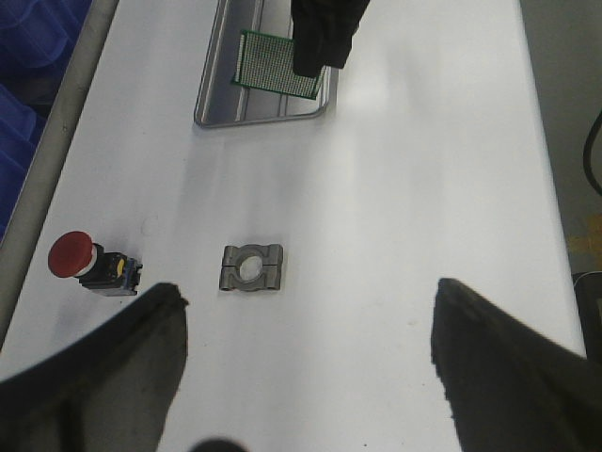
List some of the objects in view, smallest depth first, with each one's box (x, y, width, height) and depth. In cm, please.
- red push button switch: [48, 232, 46, 46], 36.1 cm
- gray metal clamp: [219, 244, 64, 48], 38.1 cm
- blue plastic bin: [0, 84, 45, 154], 46.9 cm
- blue plastic bin: [0, 0, 69, 68], 48.5 cm
- gray metal tray: [195, 0, 143, 127], 49.2 cm

